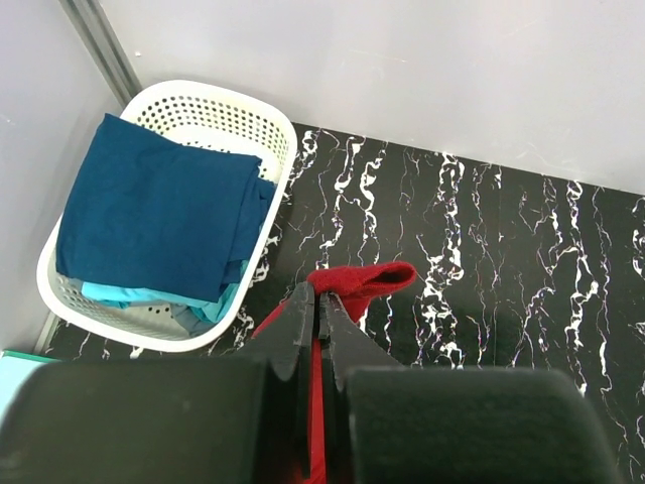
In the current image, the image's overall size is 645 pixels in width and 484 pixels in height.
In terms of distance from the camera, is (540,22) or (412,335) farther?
(412,335)

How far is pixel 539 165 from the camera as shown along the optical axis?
644 mm

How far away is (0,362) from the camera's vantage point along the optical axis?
478mm

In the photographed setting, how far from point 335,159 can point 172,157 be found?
24.6 cm

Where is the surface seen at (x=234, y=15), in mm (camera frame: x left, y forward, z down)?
(109, 472, -279)

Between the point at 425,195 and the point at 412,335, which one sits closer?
the point at 412,335

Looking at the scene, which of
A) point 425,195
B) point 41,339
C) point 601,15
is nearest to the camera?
point 601,15

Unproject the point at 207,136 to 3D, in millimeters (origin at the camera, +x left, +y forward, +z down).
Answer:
(182, 610, -170)

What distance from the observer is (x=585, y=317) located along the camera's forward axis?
22.81 inches

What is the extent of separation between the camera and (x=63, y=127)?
50.7 centimetres

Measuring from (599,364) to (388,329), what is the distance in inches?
12.18

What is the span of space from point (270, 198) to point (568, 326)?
1.542ft

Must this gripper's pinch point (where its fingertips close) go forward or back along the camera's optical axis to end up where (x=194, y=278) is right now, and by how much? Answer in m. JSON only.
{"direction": "forward", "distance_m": 0.305}

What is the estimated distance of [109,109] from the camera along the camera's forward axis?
0.59 metres

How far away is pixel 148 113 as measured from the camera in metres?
0.55

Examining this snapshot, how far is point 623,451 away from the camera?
1.704ft

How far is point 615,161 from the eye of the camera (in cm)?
60.0

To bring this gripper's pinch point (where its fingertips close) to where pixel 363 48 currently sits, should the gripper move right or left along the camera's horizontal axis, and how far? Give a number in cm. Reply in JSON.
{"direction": "right", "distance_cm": 5.1}

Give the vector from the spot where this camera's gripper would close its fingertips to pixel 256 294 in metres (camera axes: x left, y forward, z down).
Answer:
(0.092, 0.398, 0.049)

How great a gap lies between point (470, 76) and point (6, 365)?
681mm

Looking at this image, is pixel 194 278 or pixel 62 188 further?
pixel 62 188

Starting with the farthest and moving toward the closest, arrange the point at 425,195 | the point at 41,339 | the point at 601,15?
the point at 425,195
the point at 41,339
the point at 601,15

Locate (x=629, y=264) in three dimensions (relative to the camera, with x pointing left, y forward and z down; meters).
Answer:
(-0.484, 0.616, 0.030)

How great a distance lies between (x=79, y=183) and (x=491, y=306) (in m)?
0.57

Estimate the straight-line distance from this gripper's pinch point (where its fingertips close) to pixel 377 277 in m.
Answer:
0.02

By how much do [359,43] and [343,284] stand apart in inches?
17.03

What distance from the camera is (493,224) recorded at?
2.030ft
